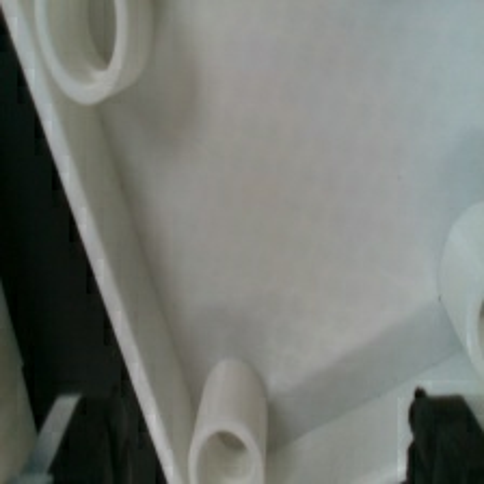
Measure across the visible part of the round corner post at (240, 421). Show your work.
Real span: about 3.1 cm
Edge pixels: (197, 421), (266, 421)
Span in the image = 266 - 197 = 69 px
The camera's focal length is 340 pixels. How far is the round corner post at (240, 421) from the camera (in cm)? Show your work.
Depth = focal length * real span / span in the image = 340 * 3.1 / 69 = 15.3 cm
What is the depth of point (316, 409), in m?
0.164
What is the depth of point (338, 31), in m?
0.133
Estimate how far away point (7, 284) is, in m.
0.172
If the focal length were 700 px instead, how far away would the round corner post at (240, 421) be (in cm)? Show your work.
Depth = focal length * real span / span in the image = 700 * 3.1 / 69 = 31.4 cm
